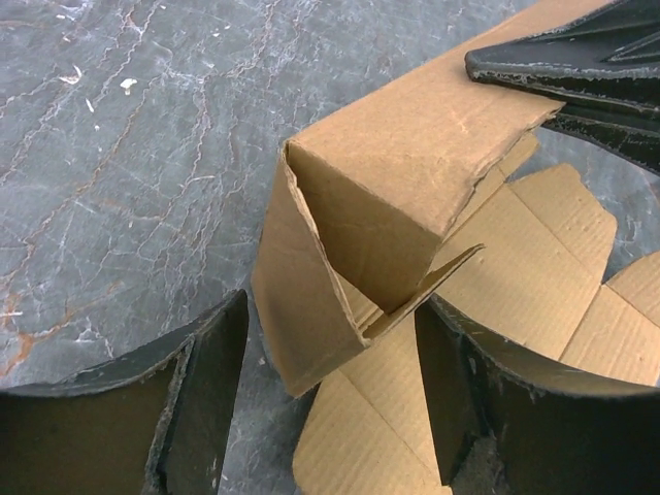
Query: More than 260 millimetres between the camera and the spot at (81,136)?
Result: Nope
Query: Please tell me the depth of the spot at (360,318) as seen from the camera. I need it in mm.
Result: The camera is 193 millimetres from the spot at (360,318).
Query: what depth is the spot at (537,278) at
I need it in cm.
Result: It's roughly 24.0 centimetres from the lens.
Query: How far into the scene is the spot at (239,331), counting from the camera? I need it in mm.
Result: Somewhere near 135 millimetres.
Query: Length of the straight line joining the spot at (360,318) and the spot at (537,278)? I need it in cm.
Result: 12.0 centimetres or so.
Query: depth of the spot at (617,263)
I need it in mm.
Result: Close to 274 millimetres.
